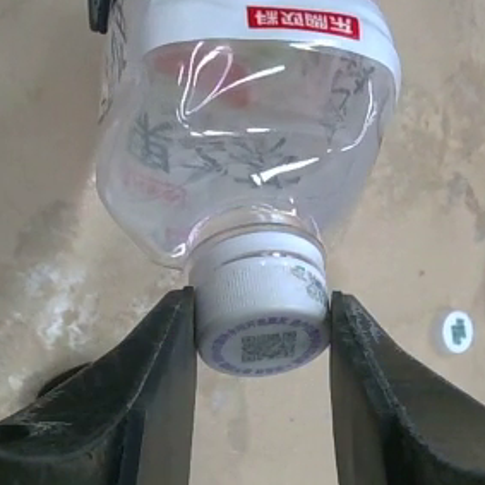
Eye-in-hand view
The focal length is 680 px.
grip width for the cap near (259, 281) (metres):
0.028
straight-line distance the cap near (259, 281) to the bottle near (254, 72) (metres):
0.048
